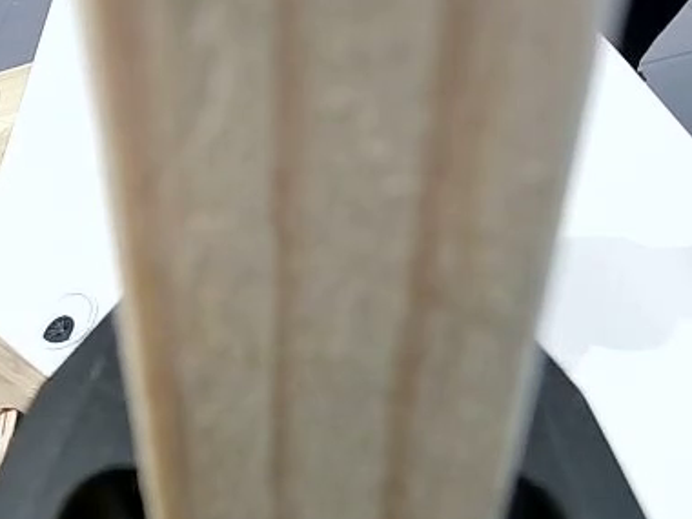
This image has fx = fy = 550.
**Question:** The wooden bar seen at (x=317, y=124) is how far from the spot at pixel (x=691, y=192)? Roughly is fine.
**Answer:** 0.52 meters

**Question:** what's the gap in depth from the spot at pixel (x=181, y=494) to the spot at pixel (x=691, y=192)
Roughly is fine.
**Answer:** 0.42 meters

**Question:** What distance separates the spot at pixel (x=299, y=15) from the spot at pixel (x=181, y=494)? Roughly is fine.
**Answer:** 0.05 meters

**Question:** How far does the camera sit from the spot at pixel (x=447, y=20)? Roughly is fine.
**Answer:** 0.04 meters

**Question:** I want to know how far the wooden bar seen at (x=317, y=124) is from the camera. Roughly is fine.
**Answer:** 0.04 meters

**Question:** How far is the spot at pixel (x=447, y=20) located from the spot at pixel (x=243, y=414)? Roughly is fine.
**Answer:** 0.04 meters

